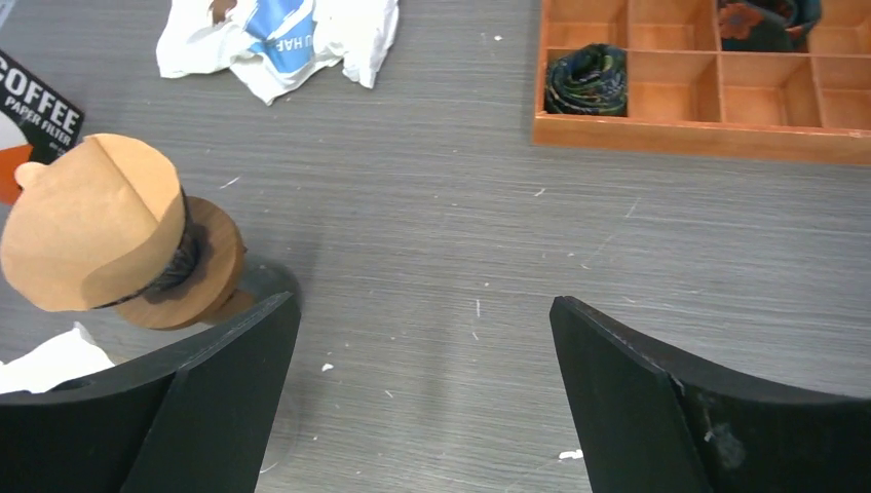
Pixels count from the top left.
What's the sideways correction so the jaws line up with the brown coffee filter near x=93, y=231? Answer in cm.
Roughly 18.0 centimetres left.

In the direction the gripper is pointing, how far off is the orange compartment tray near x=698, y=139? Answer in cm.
27.5 centimetres along the approach axis.

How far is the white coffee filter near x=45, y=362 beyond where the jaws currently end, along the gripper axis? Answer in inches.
Something like 0.5 inches.

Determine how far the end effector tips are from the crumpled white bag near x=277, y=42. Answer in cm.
Around 44.9 centimetres to the crumpled white bag near x=277, y=42.

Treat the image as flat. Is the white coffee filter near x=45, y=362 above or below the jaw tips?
The white coffee filter near x=45, y=362 appears below the jaw tips in the image.

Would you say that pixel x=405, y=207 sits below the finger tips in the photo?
No.

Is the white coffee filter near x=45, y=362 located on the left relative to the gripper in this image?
yes

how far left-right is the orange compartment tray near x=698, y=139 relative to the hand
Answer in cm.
26.4 centimetres right.

